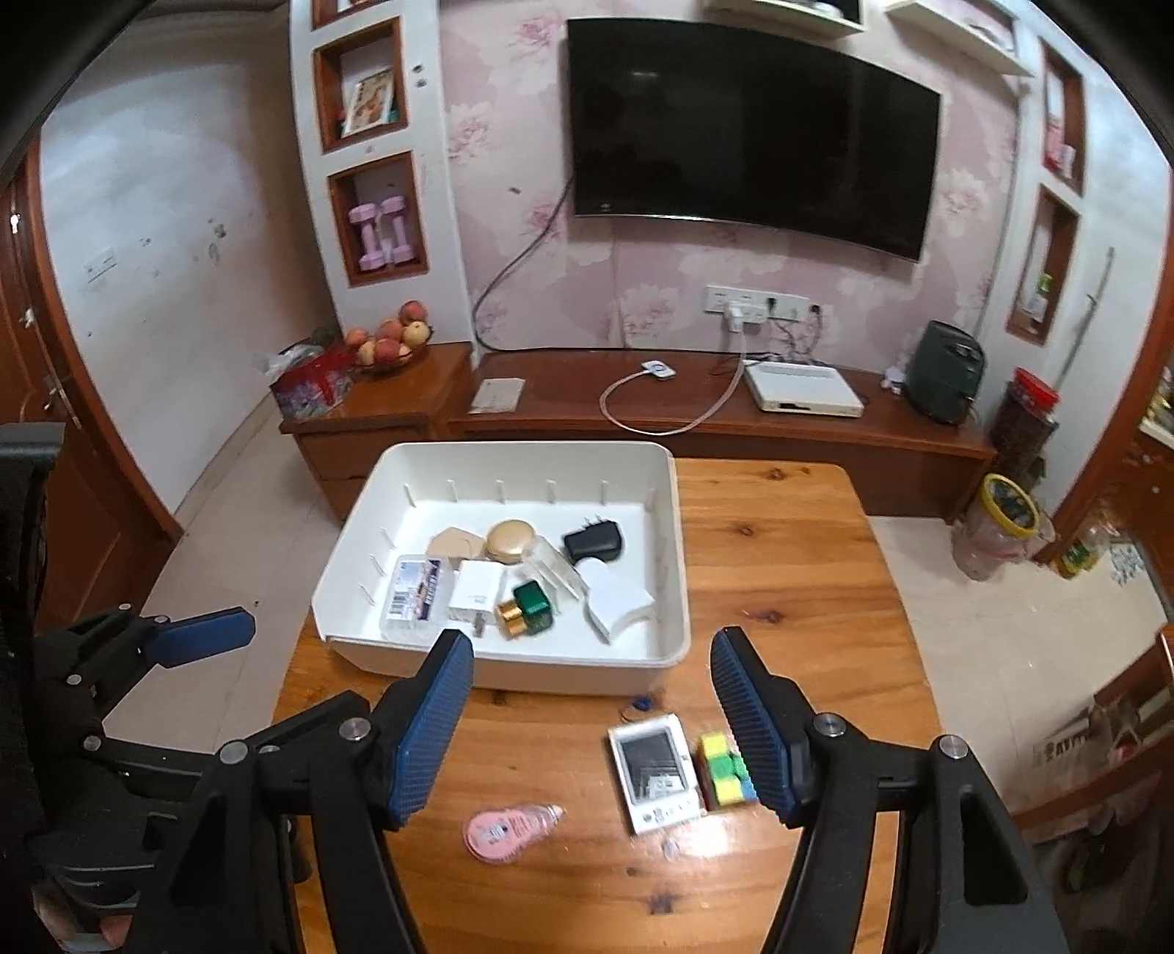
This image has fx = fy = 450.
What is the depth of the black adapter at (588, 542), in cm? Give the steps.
Physical size ≈ 5.9 cm
Endpoints: (563, 545), (623, 539)
Apparent size = sqrt((623 - 563)^2 + (545 - 539)^2) = 60 px
Depth = focal length * physical size / apparent size = 450 * 5.9 / 60 = 44.2 cm
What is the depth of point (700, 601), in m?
0.424
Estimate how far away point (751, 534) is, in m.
0.480
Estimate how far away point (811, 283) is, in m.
1.141
